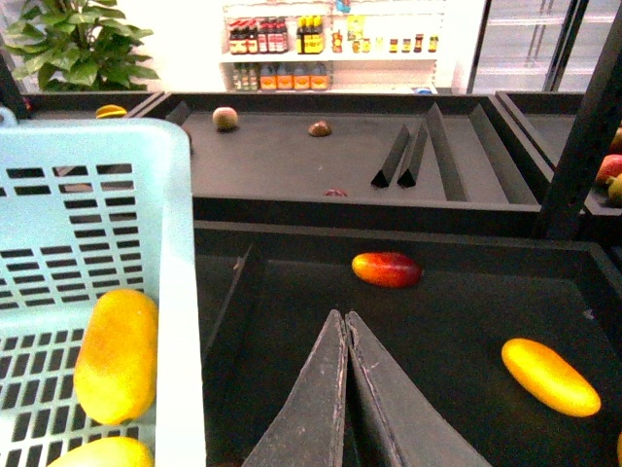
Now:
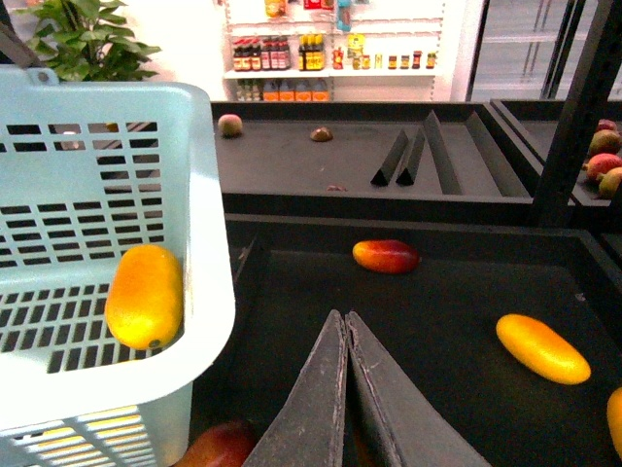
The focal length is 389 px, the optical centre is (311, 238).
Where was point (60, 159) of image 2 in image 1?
[22, 204]
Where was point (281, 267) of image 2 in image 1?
[277, 279]
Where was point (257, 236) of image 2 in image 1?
[252, 245]
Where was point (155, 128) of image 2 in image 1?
[129, 170]
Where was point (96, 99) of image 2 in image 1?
[62, 140]
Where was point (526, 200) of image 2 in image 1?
[533, 208]
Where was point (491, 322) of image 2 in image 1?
[496, 345]
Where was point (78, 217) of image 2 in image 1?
[46, 262]
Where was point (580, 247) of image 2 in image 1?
[590, 262]
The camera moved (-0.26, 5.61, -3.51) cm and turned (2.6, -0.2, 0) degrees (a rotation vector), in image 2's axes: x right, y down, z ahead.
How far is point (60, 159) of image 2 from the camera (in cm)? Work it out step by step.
Match in image 1: (22, 204)
Lens distortion: small
Without the rotation = (22, 204) rotated by (-2.6, 0.2, 0) degrees = (25, 222)
Shift in y = 222 - 159 = 63 px
Pixels from centre = 222 - 238 = -16 px
Depth = (focal length * move down - pixels from centre * move ahead) / shift = (389 * 5.61 - (-16) * (-3.51)) / 63 = (2182.29 - 56.16) / 63 = 2126.13 / 63 = 33.7 cm
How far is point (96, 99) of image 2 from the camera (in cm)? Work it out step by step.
Match in image 1: (62, 140)
Lens distortion: small
Without the rotation = (62, 140) rotated by (-2.6, 0.2, 0) degrees = (66, 159)
Shift in y = 159 - 99 = 60 px
Pixels from centre = 159 - 238 = -79 px
Depth = (focal length * move down - pixels from centre * move ahead) / shift = (389 * 5.61 - (-79) * (-3.51)) / 60 = (2182.29 - 277.29) / 60 = 1905 / 60 = 31.8 cm
